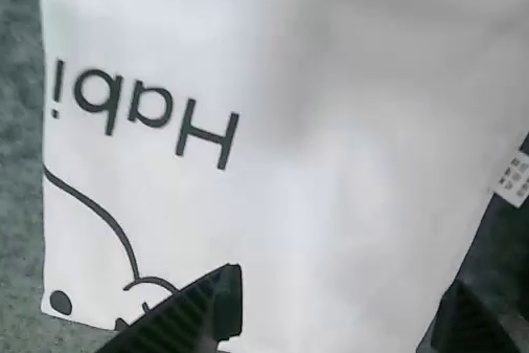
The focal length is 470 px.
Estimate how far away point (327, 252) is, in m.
0.192
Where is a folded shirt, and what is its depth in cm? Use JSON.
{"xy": [274, 109], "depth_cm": 16.3}
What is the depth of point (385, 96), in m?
0.161
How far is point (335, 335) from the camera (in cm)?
21.2
